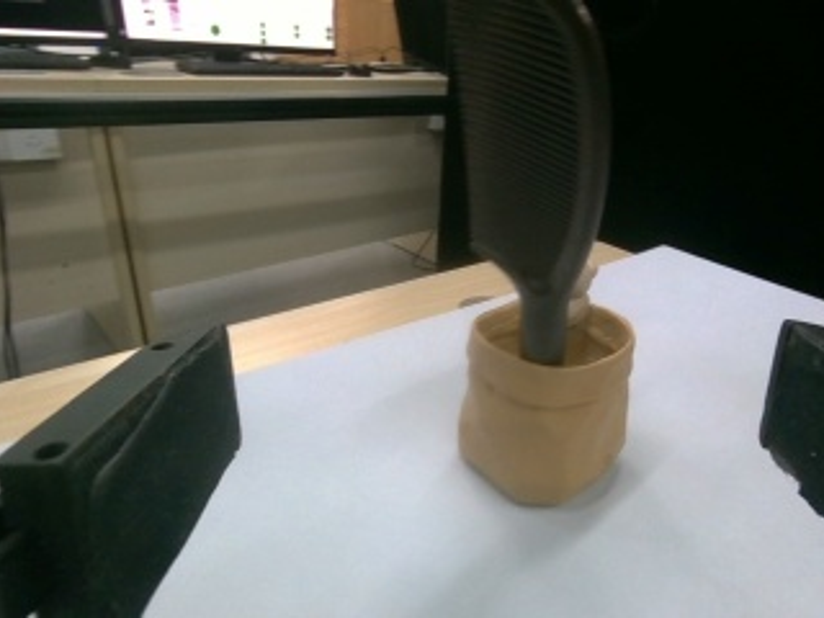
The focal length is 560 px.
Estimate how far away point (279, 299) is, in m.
1.797
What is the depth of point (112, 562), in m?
0.060
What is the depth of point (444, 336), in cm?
39.9
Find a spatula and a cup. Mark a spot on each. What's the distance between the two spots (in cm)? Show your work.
Spatula: at (531, 142), depth ≈ 16.7 cm
Cup: at (544, 410), depth ≈ 23.1 cm
Gap across the image ≈ 9.3 cm
Depth gap = 23.1 - 16.7 = 6.4 cm
Distance = √(gap across the image² + depth gap²) = √(9.3² + 6.4²) = 11.3 cm
